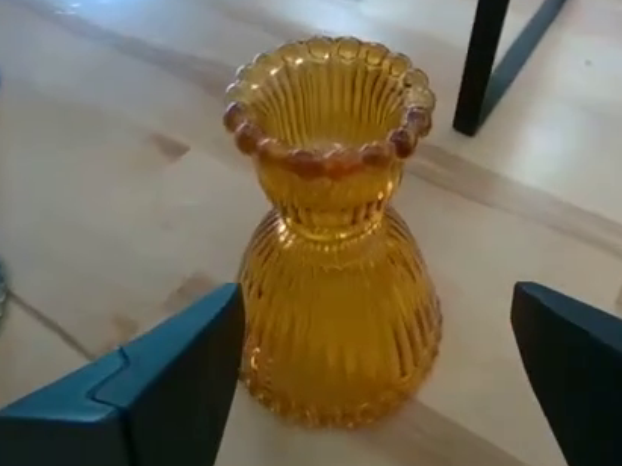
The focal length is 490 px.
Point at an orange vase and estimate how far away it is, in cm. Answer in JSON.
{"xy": [332, 97], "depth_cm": 11.2}
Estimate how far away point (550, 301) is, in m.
0.09
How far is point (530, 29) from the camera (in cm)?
26.8
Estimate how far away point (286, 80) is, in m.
0.11
